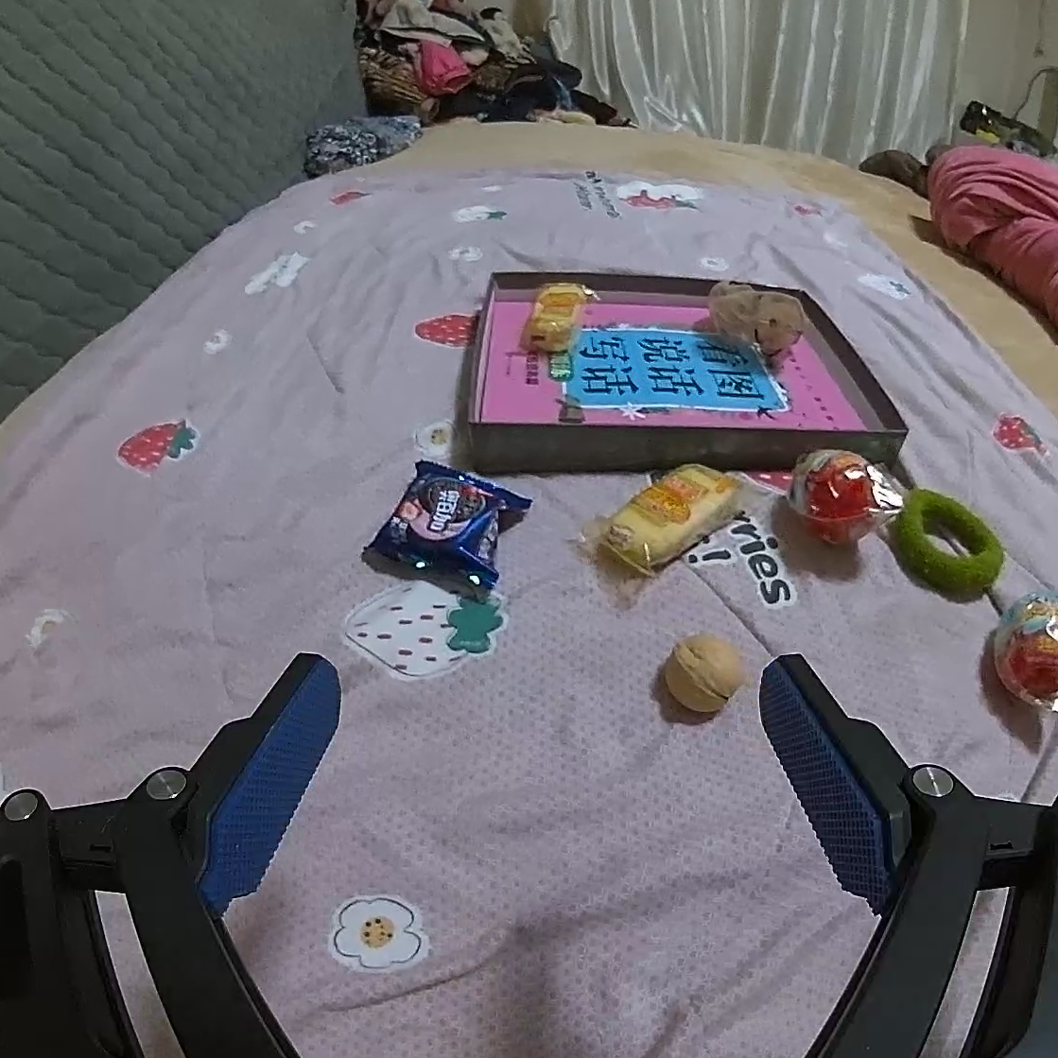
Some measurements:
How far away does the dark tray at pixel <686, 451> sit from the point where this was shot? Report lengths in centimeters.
36.1 centimeters or so.
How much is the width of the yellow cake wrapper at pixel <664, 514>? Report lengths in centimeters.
That'd be about 4.0 centimeters.
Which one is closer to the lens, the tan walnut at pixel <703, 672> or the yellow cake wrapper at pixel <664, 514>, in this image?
That's the tan walnut.
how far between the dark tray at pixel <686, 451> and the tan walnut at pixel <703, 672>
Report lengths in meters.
0.166 meters
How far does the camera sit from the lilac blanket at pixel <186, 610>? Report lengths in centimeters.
25.8 centimeters, roughly.
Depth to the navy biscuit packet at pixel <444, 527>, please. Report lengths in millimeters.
Maybe 289 millimeters.
